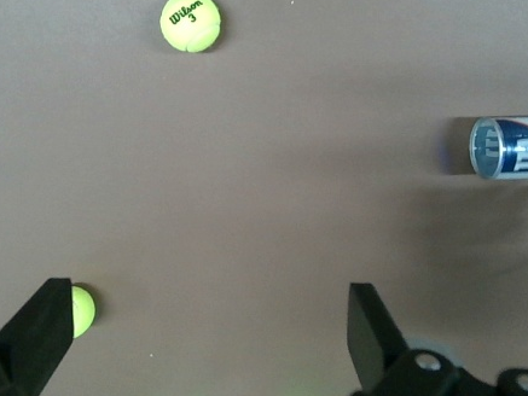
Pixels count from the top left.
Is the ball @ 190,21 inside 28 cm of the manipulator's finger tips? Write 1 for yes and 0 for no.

0

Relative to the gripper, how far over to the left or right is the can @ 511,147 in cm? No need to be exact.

I'd say 29 cm to the right.

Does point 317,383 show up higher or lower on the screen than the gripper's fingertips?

In the image, point 317,383 appears lower than the gripper's fingertips.

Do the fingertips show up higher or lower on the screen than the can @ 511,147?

In the image, the fingertips appear lower than the can @ 511,147.

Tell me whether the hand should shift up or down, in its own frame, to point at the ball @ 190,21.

The gripper should go up.

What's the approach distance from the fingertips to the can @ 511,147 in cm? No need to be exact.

Estimated 32 cm.

